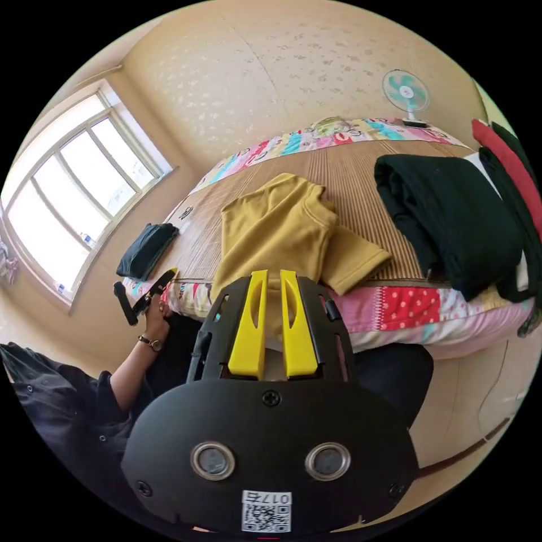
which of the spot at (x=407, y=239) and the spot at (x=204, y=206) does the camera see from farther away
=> the spot at (x=204, y=206)
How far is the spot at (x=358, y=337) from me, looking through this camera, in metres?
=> 0.236 m
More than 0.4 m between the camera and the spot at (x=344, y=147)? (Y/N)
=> Y
